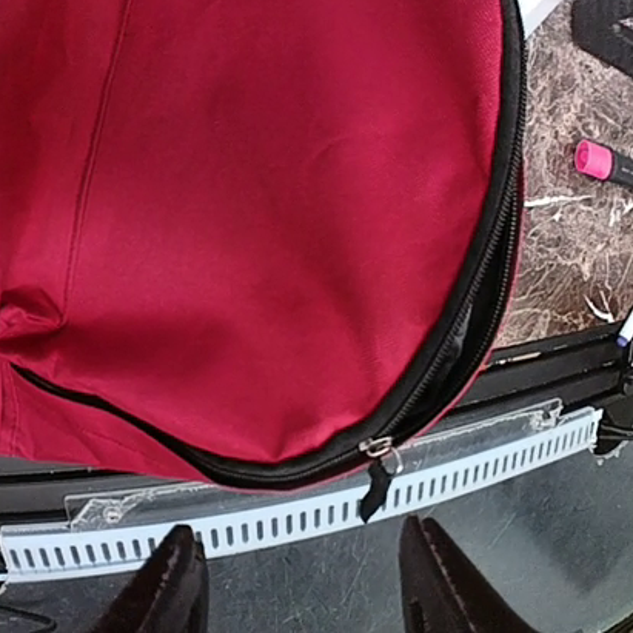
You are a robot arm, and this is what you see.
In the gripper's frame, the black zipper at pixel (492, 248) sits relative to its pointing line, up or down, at 1.0 inches up.
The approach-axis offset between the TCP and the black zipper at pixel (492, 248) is 3.5 inches.
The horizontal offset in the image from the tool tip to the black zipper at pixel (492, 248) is 2.4 inches right.
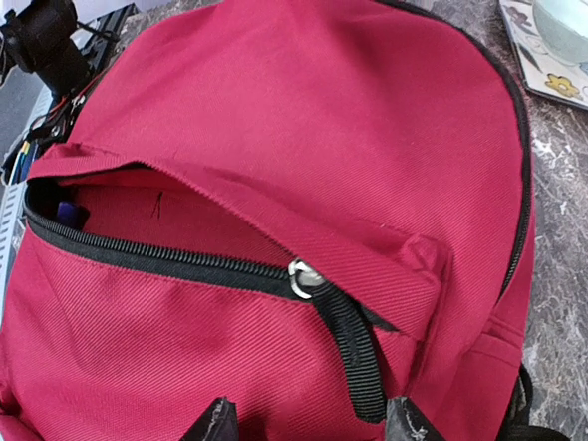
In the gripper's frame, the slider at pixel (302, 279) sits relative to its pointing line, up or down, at 1.3 inches up.
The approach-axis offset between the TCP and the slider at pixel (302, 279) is 0.9 inches.
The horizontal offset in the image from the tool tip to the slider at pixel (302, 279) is 0.1 inches left.
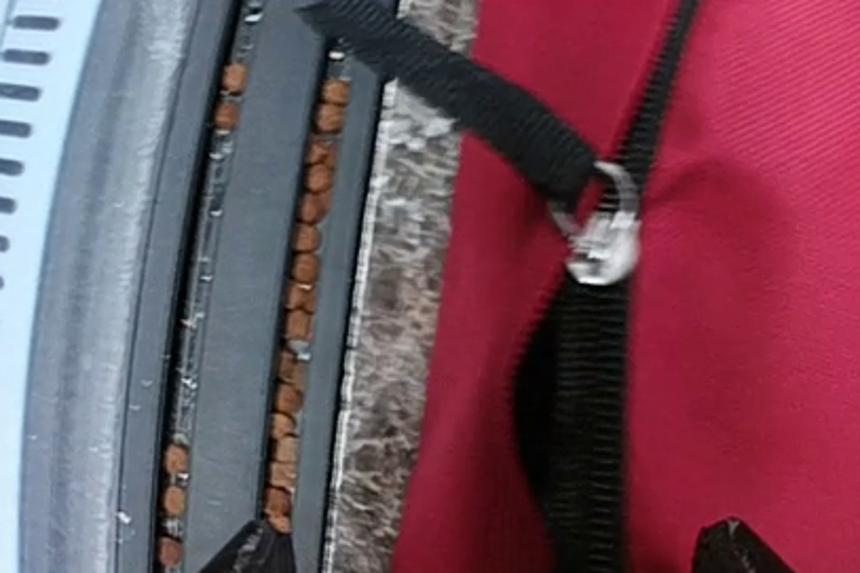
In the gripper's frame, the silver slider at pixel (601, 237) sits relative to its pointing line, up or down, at 1.5 inches up.
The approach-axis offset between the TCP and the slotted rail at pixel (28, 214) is 3.6 inches.
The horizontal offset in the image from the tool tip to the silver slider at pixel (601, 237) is 0.6 inches right.
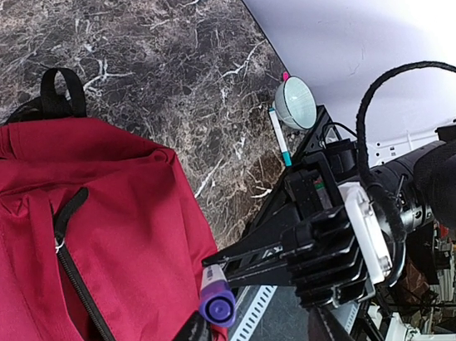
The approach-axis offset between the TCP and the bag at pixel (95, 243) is 3.4 inches.
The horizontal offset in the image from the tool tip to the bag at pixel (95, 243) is 4.8 inches left.
